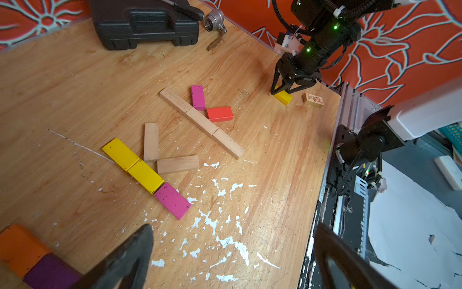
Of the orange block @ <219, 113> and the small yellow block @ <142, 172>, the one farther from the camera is the orange block.
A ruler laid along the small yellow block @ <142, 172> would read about 2.3 inches.
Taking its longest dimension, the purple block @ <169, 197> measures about 2.4 inches.
